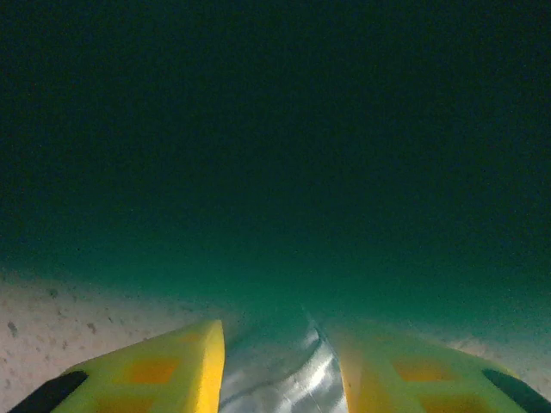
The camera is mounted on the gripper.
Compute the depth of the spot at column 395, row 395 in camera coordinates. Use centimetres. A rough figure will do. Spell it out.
six centimetres
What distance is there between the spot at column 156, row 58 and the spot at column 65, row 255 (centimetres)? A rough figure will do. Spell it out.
seven centimetres
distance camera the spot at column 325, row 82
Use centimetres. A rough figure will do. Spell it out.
eleven centimetres
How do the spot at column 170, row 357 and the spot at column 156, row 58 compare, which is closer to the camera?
the spot at column 170, row 357
